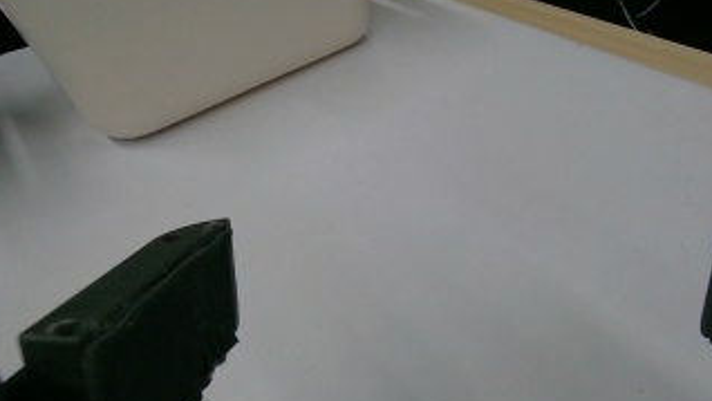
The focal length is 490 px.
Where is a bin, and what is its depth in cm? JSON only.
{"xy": [182, 21], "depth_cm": 32.3}
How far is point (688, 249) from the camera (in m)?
0.25
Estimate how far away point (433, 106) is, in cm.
36.5
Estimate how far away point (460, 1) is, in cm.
51.1
